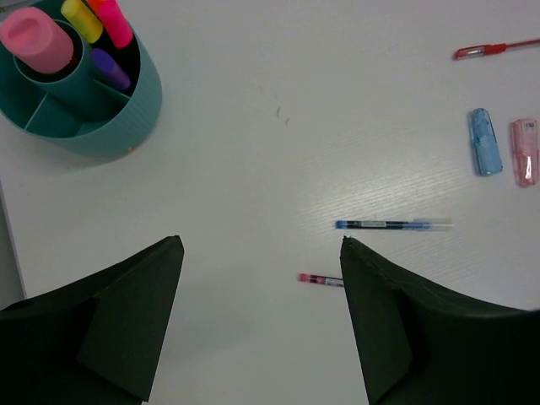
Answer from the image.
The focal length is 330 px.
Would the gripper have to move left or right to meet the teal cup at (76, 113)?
Left, as far as I can tell.
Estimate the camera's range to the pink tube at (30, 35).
It's roughly 258 mm from the lens.
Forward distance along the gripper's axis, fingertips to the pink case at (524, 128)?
About 248 mm.
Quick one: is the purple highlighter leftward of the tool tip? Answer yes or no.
yes
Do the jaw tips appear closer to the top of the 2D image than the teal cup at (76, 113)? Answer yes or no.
No.
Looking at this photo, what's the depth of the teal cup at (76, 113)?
Depth: 353 mm.
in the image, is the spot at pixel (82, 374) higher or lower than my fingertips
The spot at pixel (82, 374) is lower in the image.
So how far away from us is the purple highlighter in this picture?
It's 304 mm away.
